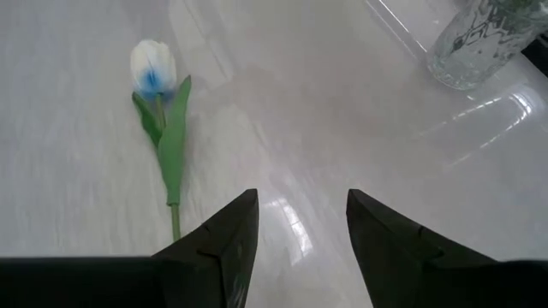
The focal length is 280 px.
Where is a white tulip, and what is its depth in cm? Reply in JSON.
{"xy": [155, 81], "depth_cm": 21.9}
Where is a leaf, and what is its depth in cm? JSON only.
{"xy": [172, 140], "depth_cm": 20.5}
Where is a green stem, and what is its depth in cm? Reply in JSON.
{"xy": [175, 226], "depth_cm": 19.6}
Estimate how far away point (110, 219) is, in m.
0.196
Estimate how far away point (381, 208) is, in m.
0.085
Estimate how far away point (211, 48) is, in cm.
27.2
